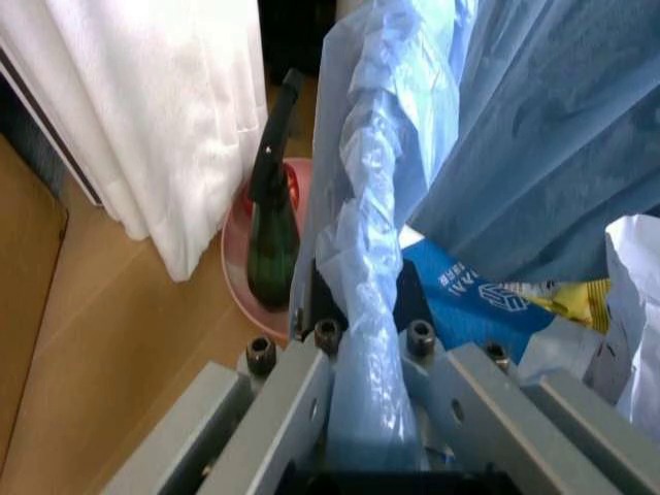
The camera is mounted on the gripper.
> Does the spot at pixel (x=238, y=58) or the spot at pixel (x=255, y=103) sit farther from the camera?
spot at pixel (x=255, y=103)
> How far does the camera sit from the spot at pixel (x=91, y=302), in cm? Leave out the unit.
44.0
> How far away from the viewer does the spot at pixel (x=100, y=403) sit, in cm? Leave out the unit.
39.8
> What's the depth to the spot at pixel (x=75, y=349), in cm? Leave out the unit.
41.7
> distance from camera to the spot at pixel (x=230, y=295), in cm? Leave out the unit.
46.0
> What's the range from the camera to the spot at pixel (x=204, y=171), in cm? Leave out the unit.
42.5
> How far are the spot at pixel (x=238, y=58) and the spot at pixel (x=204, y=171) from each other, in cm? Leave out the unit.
11.4
